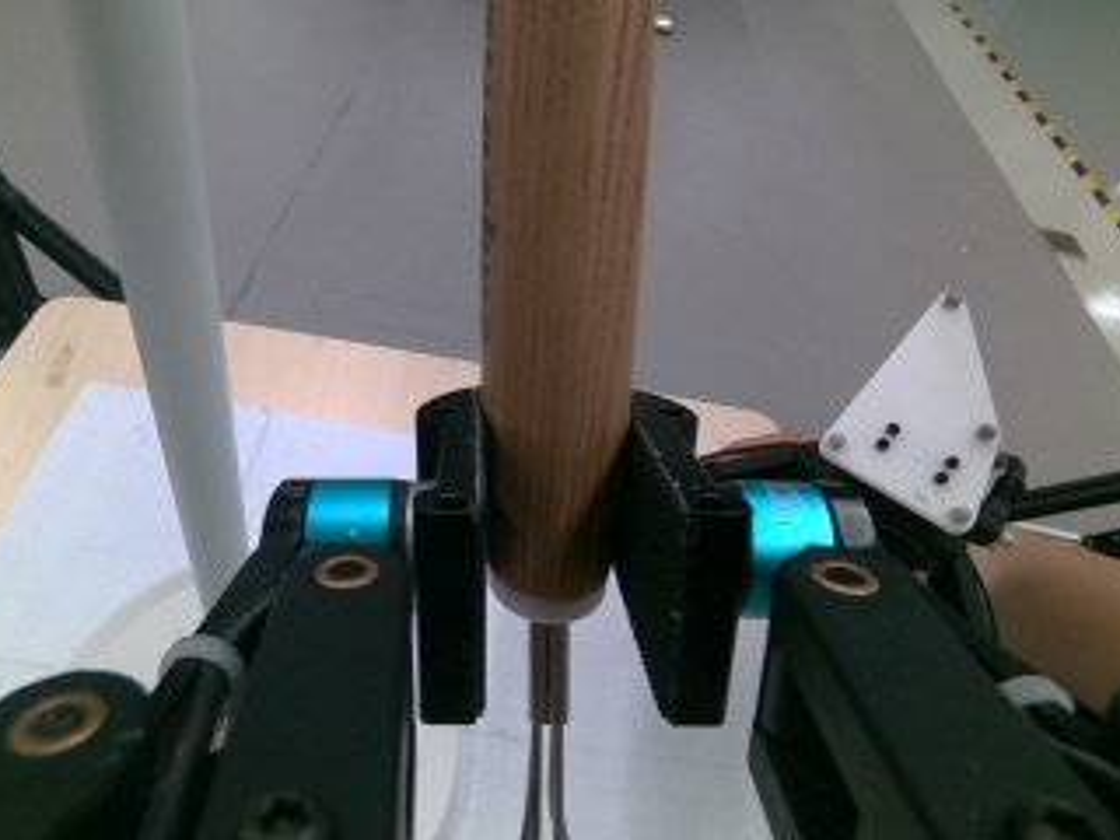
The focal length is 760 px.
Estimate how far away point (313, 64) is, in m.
2.099
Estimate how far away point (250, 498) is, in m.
0.477
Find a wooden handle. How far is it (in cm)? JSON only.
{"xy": [565, 43], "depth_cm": 8.1}
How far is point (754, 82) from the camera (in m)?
2.481
